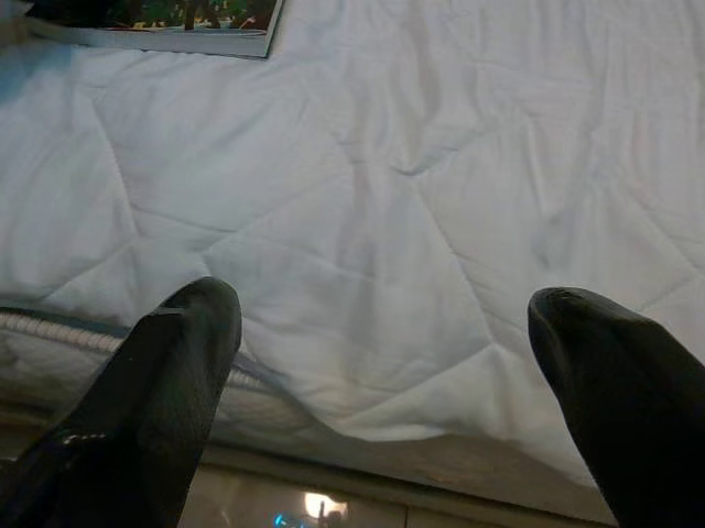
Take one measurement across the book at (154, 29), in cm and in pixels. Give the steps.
True size ≈ 14.3 cm
Edge pixels: (29, 29), (274, 29)
Size in pixels = 274 − 29 = 245 px
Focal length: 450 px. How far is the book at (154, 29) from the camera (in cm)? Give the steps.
Distance = focal length × true size / size in pixels = 450 × 14.3 / 245 = 26.3 cm
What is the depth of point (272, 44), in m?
0.27
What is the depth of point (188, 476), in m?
0.07
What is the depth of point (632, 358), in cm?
6.8
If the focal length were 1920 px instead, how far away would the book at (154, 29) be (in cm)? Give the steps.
Distance = focal length × true size / size in pixels = 1920 × 14.3 / 245 = 112.1 cm
